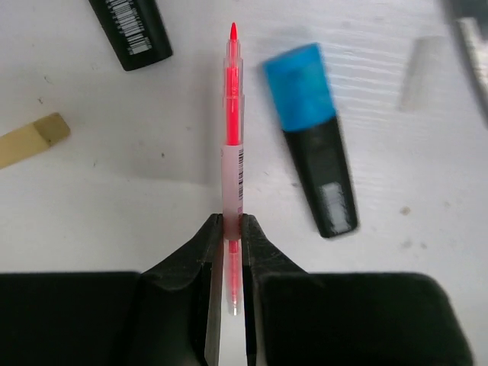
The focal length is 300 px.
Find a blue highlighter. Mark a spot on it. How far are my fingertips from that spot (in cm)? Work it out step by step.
Where the fingertips would meet: pixel (234, 219), depth ≈ 14.9 cm
Blue highlighter: pixel (295, 72), depth ≈ 12.7 cm
Ahead = object depth - fingertip depth = 12.7 - 14.9 = -2.2 cm
Right of the fingertips ≈ 2.7 cm
Down from the fingertips ≈ -6.5 cm
Total distance = √(ahead² + right² + down²) = √((-2.2)² + 2.7² + (-6.5)²) = 7.4 cm
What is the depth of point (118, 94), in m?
0.144
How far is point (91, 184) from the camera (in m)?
0.167
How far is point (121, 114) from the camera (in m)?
0.149
